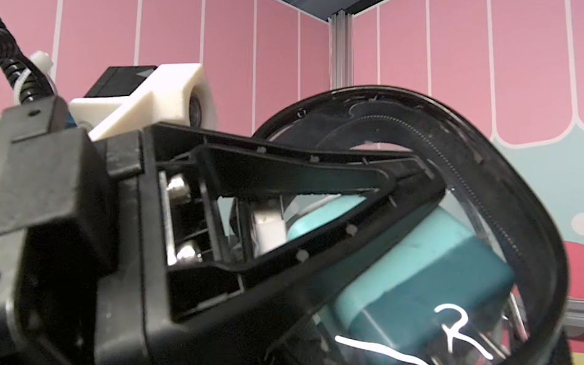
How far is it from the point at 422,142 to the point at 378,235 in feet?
0.15

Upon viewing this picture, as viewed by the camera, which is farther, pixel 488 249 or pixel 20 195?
pixel 488 249

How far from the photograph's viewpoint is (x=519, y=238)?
103mm

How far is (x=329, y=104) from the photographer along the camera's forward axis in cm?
14.4

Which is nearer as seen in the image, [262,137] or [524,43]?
[262,137]

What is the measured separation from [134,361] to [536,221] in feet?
0.30

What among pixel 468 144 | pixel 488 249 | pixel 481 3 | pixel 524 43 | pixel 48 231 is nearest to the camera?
pixel 48 231

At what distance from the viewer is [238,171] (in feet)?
0.38

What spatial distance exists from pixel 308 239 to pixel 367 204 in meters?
0.02

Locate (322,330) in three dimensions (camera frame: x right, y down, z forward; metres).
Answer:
(0.007, 0.032, 0.096)

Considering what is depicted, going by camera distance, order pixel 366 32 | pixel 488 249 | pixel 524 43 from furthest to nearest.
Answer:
pixel 366 32 > pixel 524 43 > pixel 488 249

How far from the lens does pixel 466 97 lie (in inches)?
26.80

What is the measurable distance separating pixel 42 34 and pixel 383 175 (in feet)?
1.86

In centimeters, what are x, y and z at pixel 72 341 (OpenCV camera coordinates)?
(-4.1, 2.8, 7.6)

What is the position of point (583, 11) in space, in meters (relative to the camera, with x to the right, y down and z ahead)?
(0.395, -0.216, 0.568)

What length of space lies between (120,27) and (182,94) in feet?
1.69

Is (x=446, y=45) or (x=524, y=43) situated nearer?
(x=524, y=43)

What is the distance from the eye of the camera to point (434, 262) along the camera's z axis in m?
0.10

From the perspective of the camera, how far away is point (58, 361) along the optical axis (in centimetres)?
7.0

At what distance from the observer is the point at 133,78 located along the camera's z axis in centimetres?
17.1

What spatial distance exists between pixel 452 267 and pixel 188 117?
11.2 centimetres

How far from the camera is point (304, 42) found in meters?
0.84

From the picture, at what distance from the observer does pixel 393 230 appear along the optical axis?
0.326 ft
